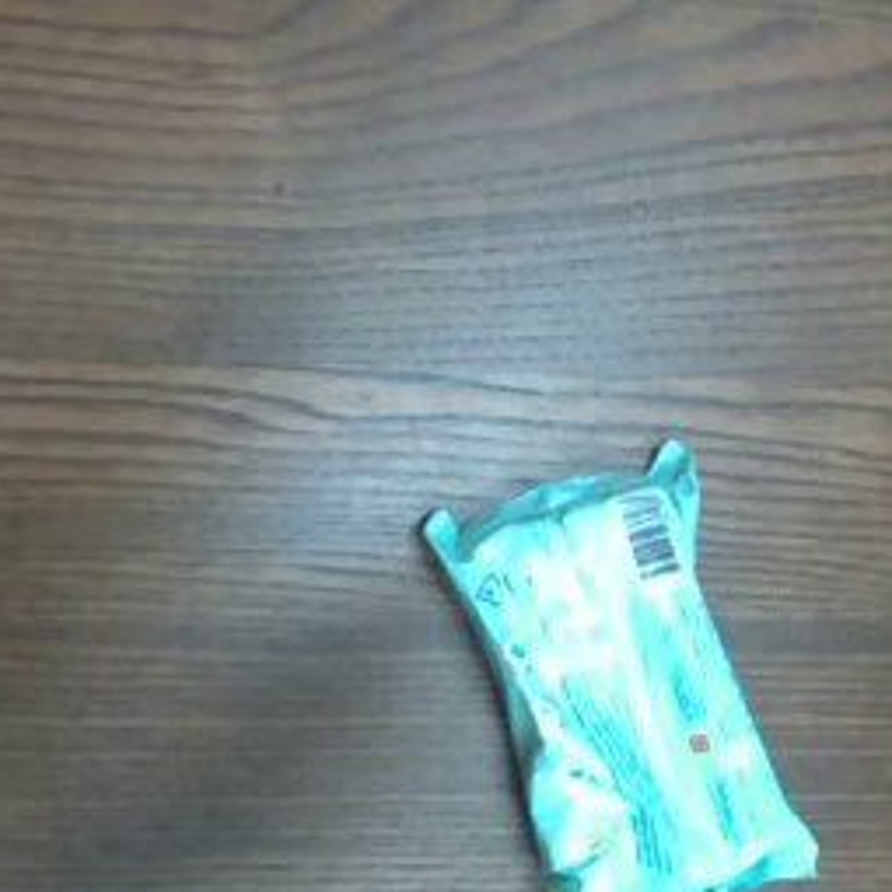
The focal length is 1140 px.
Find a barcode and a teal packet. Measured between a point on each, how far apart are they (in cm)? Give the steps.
Barcode: at (641, 505), depth ≈ 32.0 cm
Teal packet: at (666, 820), depth ≈ 30.9 cm
Offset across the image ≈ 8.5 cm
Depth offset = 32.0 - 30.9 = 1.1 cm
Distance = √(offset across the image² + depth offset²) = √(8.5² + 1.1²) = 8.6 cm
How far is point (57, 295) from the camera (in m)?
0.315
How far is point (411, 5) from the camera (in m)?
0.339
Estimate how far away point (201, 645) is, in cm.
31.6
